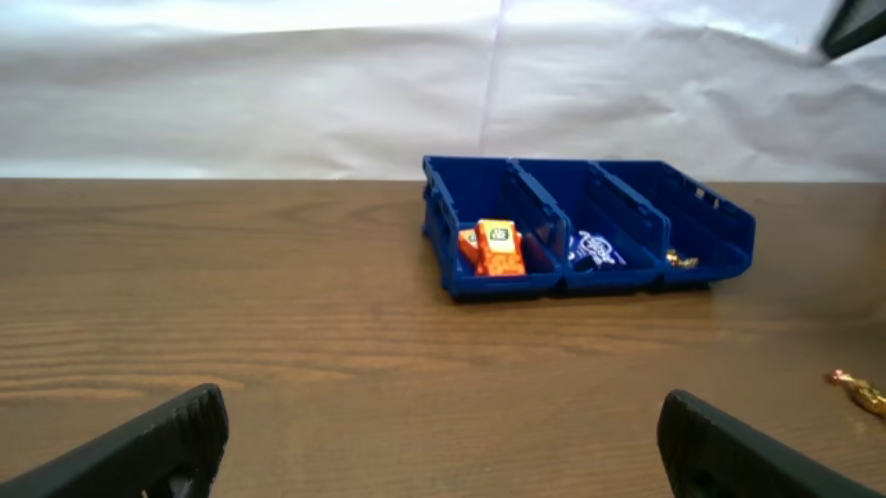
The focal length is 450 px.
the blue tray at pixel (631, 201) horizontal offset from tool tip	172 mm right
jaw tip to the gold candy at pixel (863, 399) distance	411 mm
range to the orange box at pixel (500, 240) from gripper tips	325 mm
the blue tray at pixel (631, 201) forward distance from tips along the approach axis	357 mm
